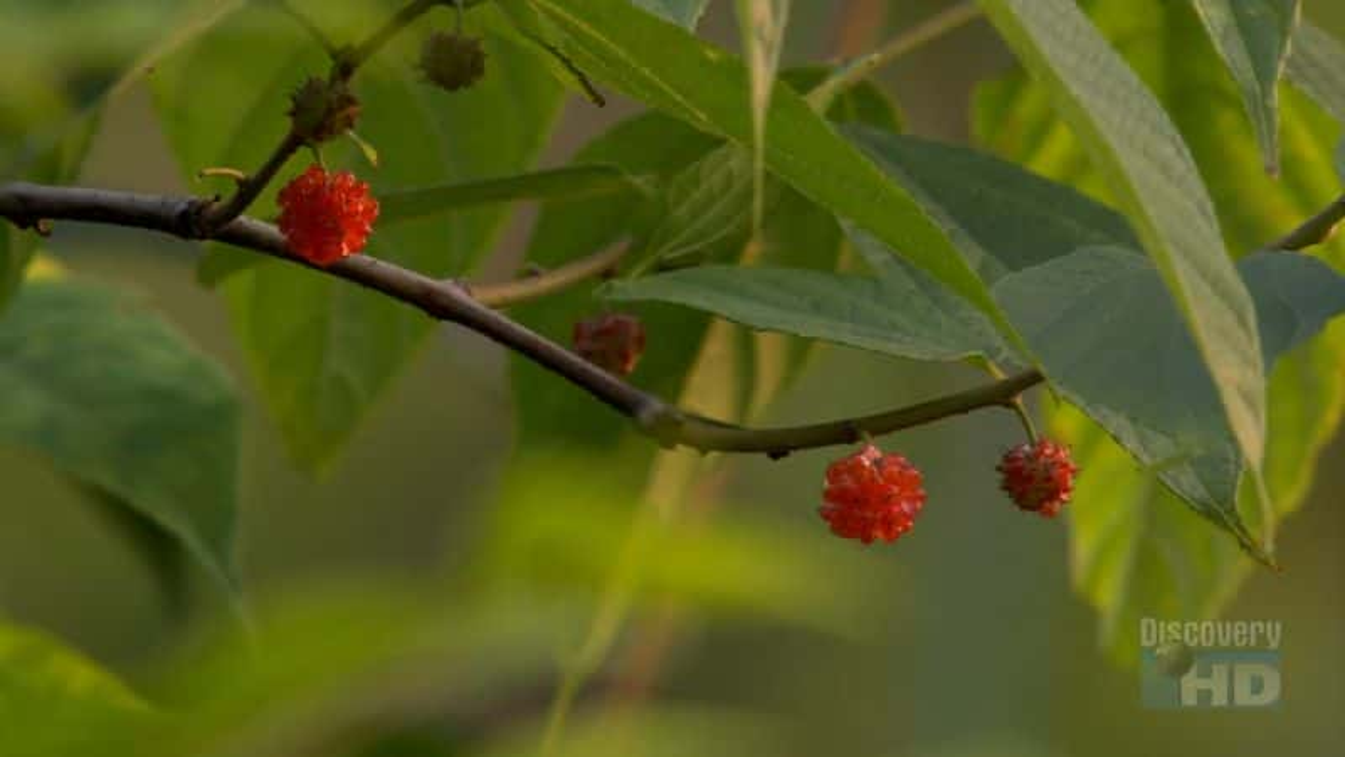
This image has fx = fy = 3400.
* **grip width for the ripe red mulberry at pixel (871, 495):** 0.019 m.
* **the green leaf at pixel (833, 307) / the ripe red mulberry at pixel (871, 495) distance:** 0.035 m.
